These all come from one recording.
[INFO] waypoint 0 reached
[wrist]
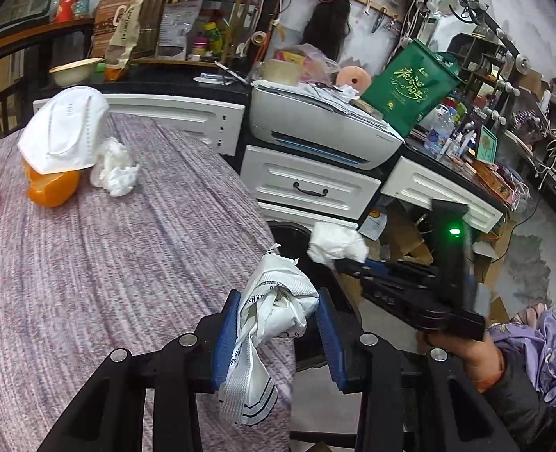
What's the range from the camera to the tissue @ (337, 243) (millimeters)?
265
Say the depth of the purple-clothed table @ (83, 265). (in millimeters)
161
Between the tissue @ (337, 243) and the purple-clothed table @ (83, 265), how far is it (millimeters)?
264
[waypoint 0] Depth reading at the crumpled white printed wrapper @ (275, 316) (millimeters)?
99
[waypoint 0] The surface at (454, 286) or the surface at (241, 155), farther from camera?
surface at (241, 155)
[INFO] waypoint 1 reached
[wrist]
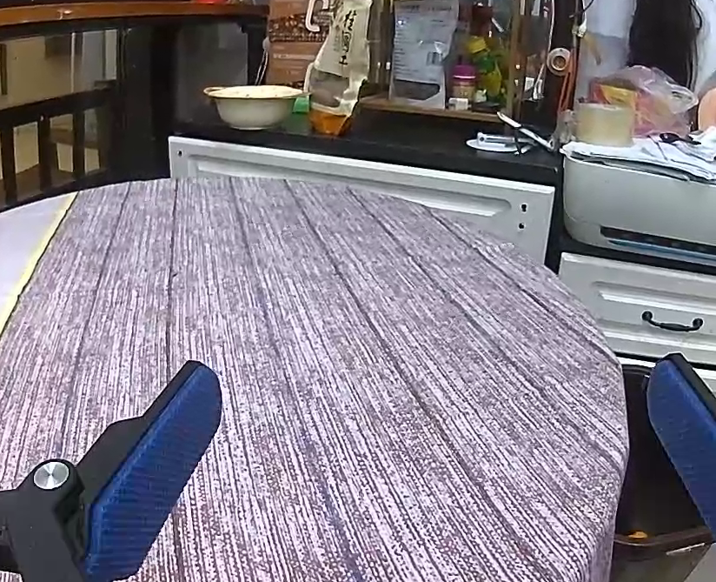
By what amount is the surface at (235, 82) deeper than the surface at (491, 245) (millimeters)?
814
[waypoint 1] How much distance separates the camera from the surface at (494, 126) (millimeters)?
968
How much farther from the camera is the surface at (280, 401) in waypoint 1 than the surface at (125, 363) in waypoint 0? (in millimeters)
298
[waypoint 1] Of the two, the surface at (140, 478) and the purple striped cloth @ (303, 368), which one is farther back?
purple striped cloth @ (303, 368)
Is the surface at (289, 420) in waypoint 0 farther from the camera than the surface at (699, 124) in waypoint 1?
No.
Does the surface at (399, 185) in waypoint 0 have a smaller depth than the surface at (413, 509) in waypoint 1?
No.
